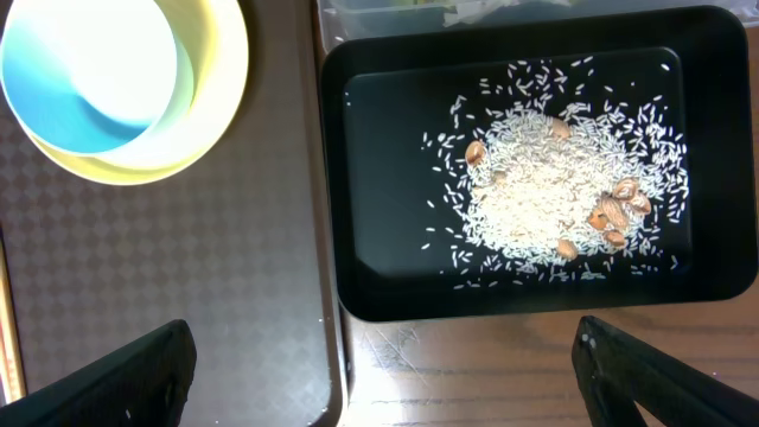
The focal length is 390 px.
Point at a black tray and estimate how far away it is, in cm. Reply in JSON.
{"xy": [394, 78], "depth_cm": 28.8}
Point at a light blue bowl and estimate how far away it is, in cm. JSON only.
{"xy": [83, 131], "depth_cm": 28.7}
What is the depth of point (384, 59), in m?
0.273
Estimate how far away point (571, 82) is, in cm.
28.1
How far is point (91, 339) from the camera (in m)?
0.306
